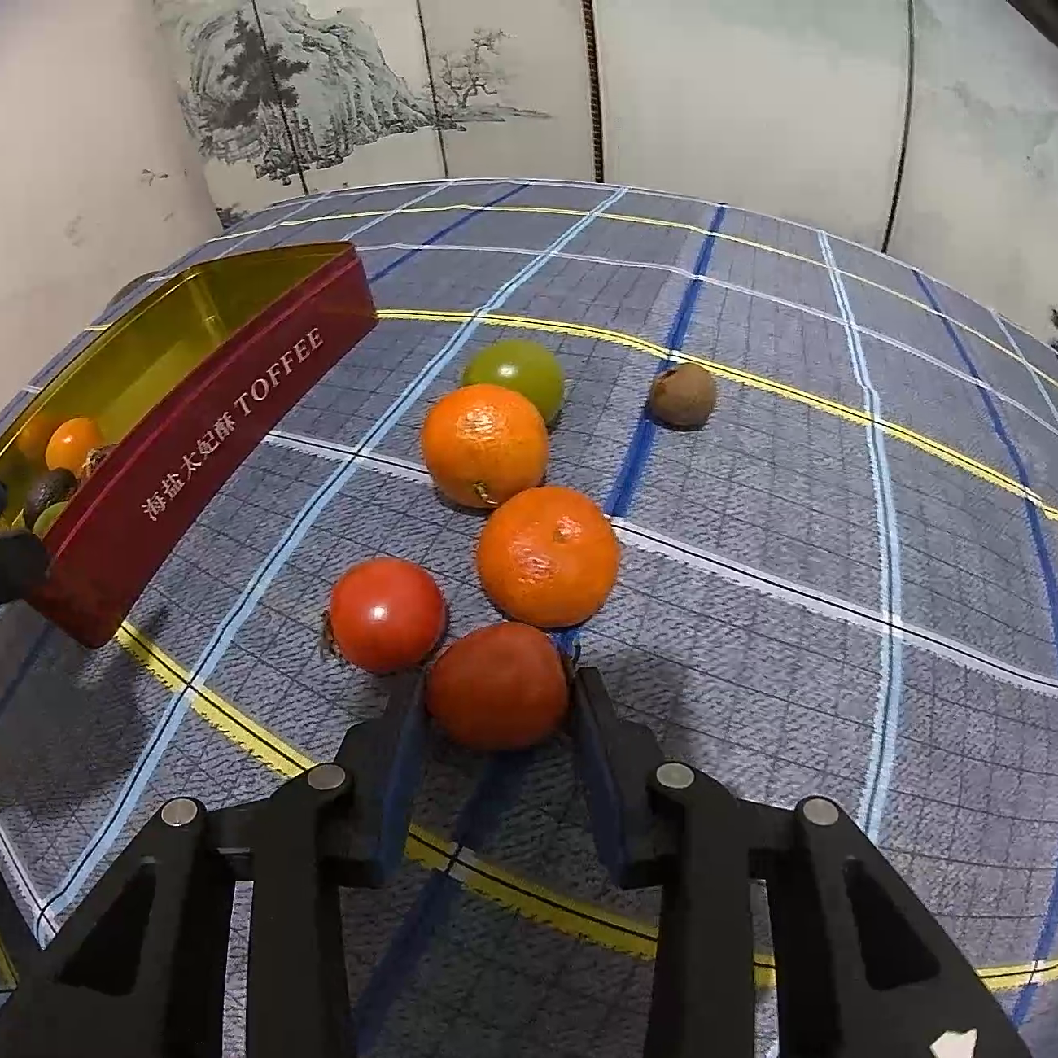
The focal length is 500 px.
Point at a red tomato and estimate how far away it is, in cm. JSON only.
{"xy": [385, 608], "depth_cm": 12.1}
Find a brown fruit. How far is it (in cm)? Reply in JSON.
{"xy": [684, 395], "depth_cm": 17.0}
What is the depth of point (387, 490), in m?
0.18
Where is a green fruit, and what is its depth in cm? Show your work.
Position in the image: (521, 365)
Opposite edges: (478, 353), (562, 392)
Apparent span = √((562 - 478)² + (392 - 353)²) = 93 px
True span ≈ 3.3 cm
Depth = focal length × true span / apparent span = 500 × 3.3 / 93 = 17.7 cm
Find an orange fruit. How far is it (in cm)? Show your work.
Position in the image: (548, 553)
Opposite edges: (482, 532), (614, 579)
Apparent span = √((614 - 482)² + (579 - 532)²) = 140 px
True span ≈ 3.6 cm
Depth = focal length × true span / apparent span = 500 × 3.6 / 140 = 12.9 cm
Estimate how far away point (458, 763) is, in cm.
12.1
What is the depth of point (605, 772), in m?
0.08
